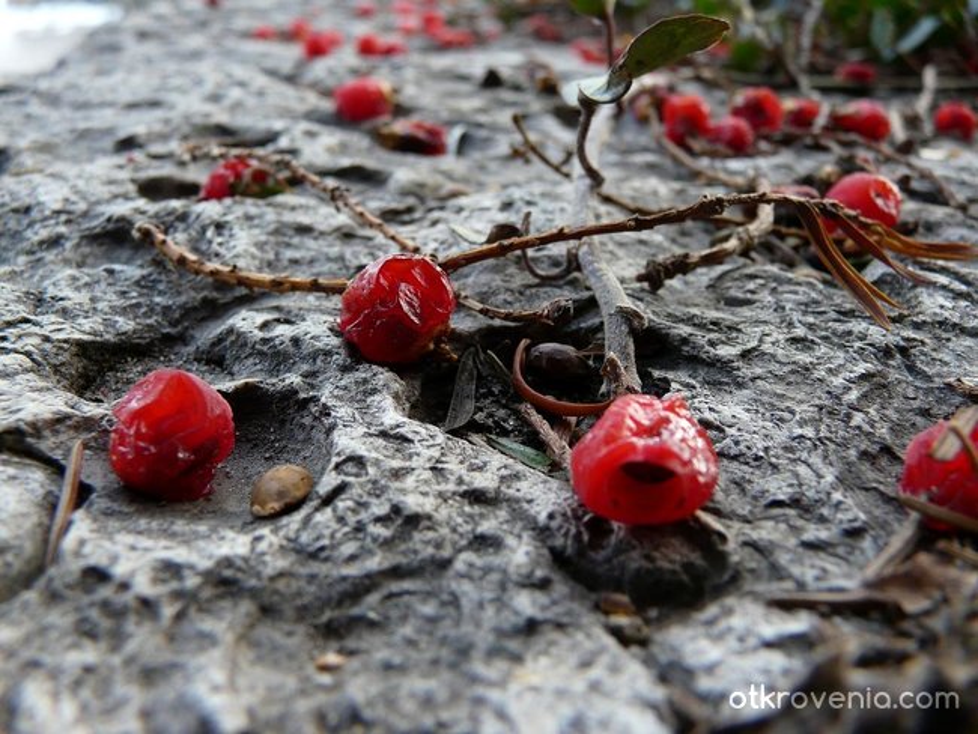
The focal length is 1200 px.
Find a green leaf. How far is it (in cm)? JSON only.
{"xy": [655, 53], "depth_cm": 11.1}
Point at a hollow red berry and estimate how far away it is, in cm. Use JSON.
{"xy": [644, 462], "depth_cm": 9.0}
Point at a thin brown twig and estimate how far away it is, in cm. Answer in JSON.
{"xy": [316, 185], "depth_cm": 13.7}
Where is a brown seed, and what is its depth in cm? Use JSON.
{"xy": [280, 491], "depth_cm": 9.7}
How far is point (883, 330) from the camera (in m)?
0.118
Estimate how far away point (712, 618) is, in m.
0.087
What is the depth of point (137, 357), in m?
0.120
